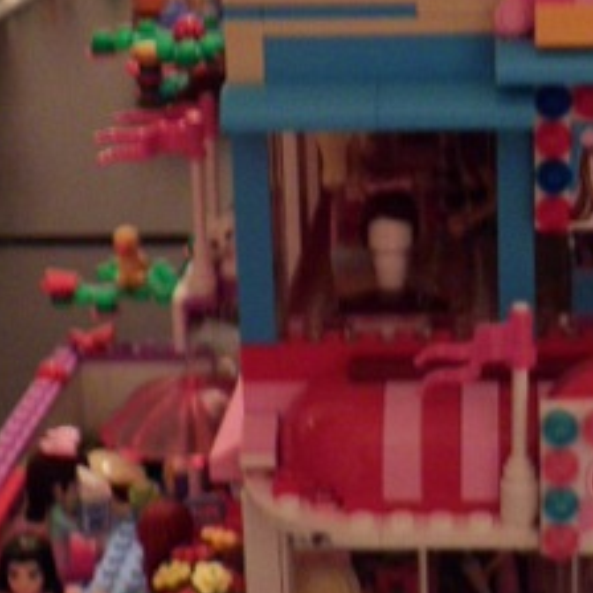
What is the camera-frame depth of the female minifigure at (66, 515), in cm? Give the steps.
Opposite edges: (47, 430), (69, 585)
Actual span parallel to the image plane ≈ 4.2 cm
Apparent span = √((69 - 47)² + (585 - 430)²) = 157 px
Focal length ≈ 1650 px
Depth = focal length · actual span / apparent span = 1650 · 4.2 / 157 = 44.1 cm
